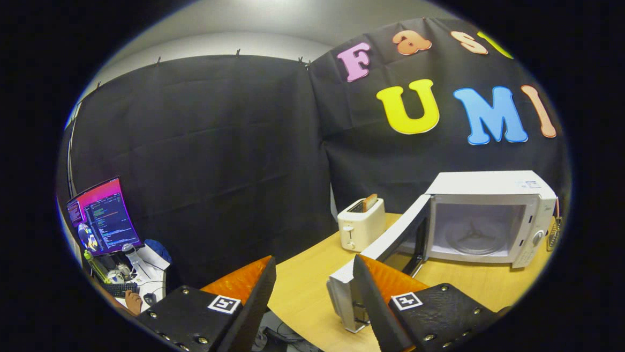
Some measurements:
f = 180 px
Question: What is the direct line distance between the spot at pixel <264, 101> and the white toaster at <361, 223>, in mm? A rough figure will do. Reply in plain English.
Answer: A string stretched from the spot at pixel <264, 101> to the white toaster at <361, 223> would measure 921 mm.

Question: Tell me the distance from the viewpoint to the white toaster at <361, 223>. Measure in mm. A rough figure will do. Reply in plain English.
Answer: The range from the camera to the white toaster at <361, 223> is 533 mm.

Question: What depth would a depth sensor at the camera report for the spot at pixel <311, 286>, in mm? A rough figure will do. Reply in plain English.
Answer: Seen from the camera, the spot at pixel <311, 286> lies at a depth of 422 mm.

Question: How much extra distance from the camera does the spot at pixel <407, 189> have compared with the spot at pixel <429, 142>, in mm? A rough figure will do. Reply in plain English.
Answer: The difference in camera distance, the spot at pixel <407, 189> minus the spot at pixel <429, 142>, is 123 mm.

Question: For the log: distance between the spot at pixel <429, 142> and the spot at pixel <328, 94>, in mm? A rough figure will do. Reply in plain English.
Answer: The Euclidean distance from the spot at pixel <429, 142> to the spot at pixel <328, 94> measures 780 mm.

